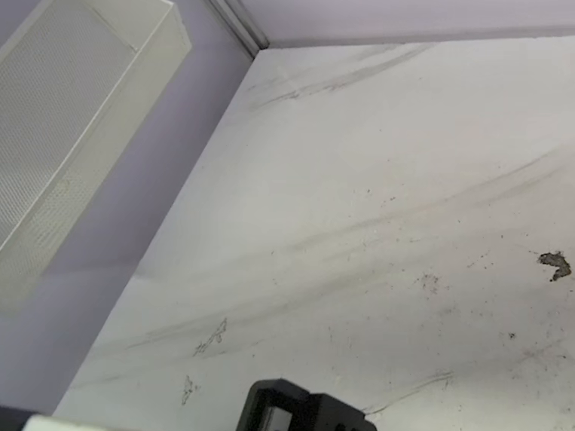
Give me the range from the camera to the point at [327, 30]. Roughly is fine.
It's 79 centimeters away.
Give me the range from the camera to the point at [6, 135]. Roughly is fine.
It's 64 centimeters away.
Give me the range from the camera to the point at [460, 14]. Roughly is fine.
It's 63 centimeters away.
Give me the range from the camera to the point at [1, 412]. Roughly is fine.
It's 14 centimeters away.
